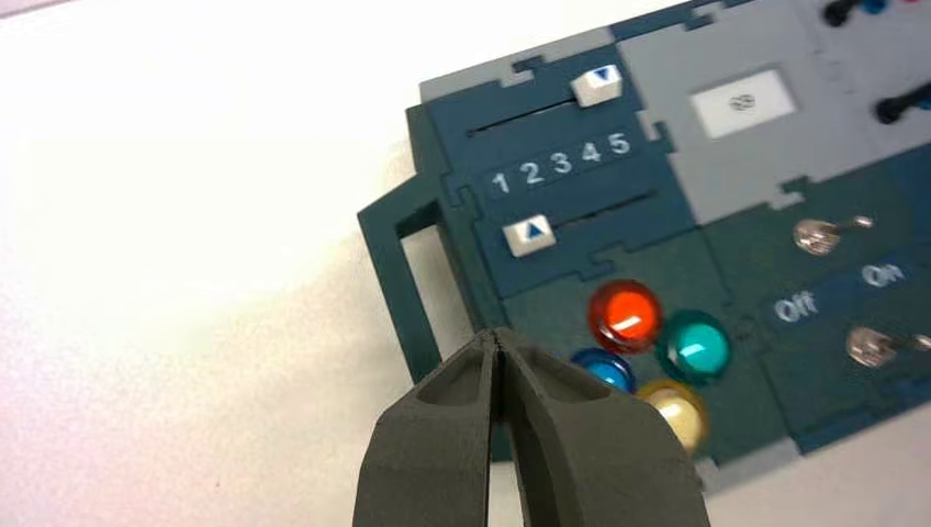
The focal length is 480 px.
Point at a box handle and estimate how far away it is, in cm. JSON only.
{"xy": [393, 276], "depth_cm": 20.9}
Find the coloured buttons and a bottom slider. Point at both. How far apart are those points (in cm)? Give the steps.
Coloured buttons: pixel (627, 314), depth ≈ 20.2 cm
Bottom slider: pixel (528, 233), depth ≈ 20.0 cm
Gap in the image plane ≈ 5.5 cm
Depth gap = 20.2 - 20.0 = 0.2 cm
Straight-line distance = sqrt(gap in the image plane^2 + depth gap^2) = sqrt(5.5^2 + 0.2^2) = 5.5 cm
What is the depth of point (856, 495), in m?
0.287
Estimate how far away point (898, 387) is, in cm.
21.0
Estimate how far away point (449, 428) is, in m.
0.079
